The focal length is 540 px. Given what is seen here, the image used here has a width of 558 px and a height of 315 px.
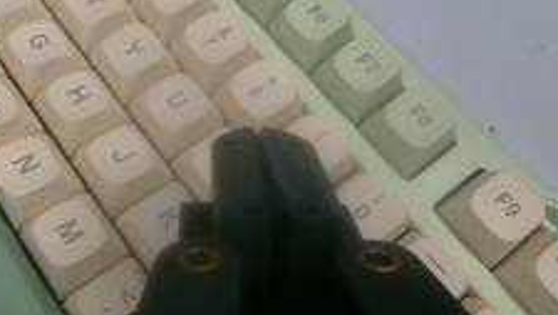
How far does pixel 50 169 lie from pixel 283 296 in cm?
6.5

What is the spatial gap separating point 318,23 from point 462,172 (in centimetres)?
5.3

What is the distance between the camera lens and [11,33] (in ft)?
0.418

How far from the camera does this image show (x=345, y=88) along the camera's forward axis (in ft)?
0.460

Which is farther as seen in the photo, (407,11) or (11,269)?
(407,11)

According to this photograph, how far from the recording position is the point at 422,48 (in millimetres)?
206

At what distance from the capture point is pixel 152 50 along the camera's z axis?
0.440 feet

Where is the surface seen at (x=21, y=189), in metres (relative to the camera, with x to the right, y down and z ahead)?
(-0.056, 0.007, 0.111)

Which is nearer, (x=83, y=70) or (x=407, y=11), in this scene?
(x=83, y=70)

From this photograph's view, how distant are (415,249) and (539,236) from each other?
0.032 m

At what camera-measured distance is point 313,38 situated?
0.143 metres

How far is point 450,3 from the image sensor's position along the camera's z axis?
0.222m

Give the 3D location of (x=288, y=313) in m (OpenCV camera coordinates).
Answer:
(0.001, 0.023, 0.079)

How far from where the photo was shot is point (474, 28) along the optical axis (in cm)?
21.8

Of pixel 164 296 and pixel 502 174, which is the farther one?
pixel 502 174

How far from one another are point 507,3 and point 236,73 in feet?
0.475

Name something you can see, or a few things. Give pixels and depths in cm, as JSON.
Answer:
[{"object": "keyboard", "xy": [63, 48], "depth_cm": 12.9}]

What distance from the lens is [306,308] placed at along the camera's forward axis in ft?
0.259
